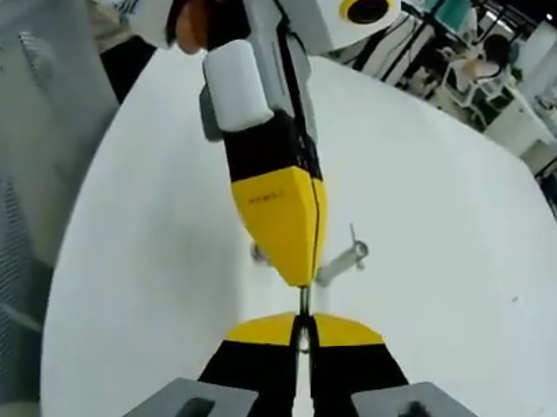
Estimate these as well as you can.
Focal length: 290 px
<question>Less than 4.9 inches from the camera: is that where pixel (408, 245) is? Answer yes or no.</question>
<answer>no</answer>
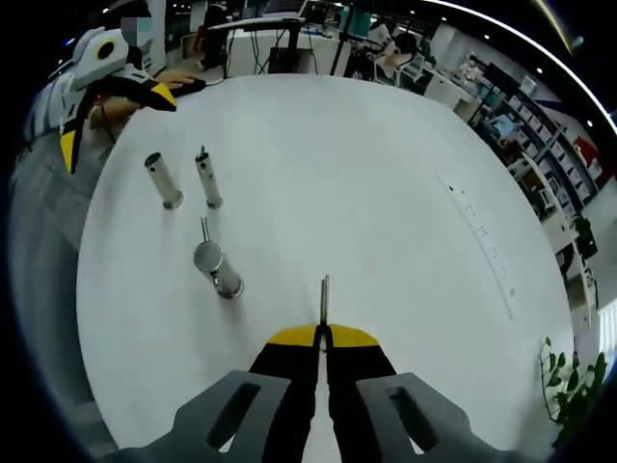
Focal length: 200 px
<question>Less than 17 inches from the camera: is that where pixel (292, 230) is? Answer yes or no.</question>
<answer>yes</answer>
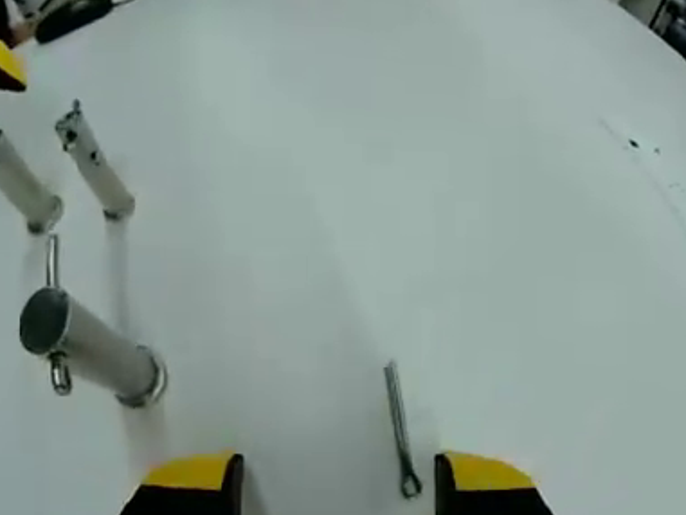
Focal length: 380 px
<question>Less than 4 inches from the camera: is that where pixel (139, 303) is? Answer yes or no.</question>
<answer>no</answer>
